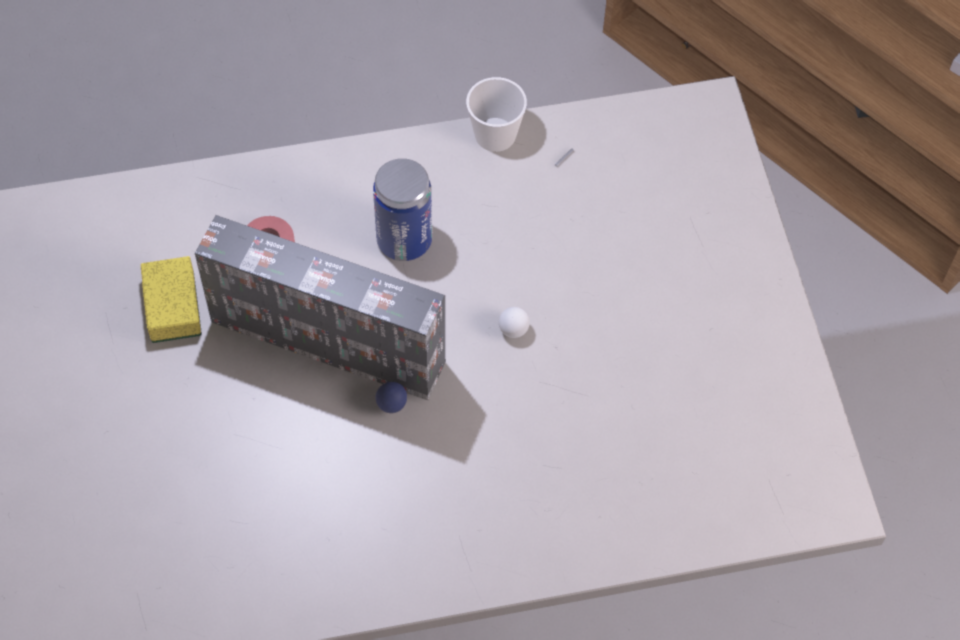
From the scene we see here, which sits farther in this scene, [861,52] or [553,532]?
[861,52]

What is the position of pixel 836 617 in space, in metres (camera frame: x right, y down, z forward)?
(0.610, 0.509, 3.086)

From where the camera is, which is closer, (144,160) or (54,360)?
(54,360)

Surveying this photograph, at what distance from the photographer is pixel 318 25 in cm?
368.6

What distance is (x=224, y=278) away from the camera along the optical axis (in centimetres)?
221.1

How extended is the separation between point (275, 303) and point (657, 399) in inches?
19.57

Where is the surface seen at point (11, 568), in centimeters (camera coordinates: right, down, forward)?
(-56.3, 29.9, 216.9)

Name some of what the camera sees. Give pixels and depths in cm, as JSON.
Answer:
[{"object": "jar", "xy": [403, 209], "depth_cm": 227.4}, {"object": "box", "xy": [323, 306], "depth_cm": 217.2}]

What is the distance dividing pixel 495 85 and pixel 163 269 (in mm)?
511

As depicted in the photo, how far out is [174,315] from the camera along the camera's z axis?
2.295 m

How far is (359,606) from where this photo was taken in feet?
7.059

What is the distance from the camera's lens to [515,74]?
3.633 metres

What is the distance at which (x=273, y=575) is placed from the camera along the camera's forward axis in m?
2.169

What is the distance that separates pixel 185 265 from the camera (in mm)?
2331

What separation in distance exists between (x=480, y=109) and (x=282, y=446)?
0.554 meters

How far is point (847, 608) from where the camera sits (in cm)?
309.4

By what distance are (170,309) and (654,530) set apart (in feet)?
2.204

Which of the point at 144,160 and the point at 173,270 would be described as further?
the point at 144,160
